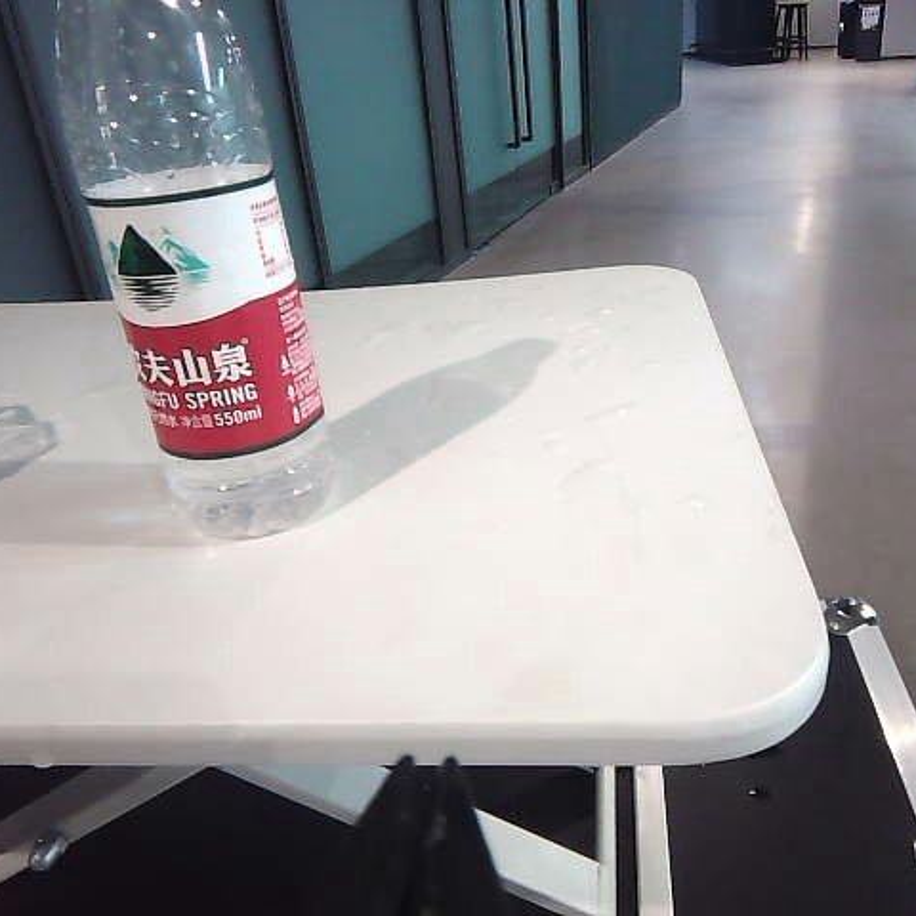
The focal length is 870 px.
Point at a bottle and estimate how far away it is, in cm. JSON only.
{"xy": [157, 100], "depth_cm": 26.6}
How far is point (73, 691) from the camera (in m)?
0.260
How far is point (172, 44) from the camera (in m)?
0.266
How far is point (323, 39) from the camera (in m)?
2.722
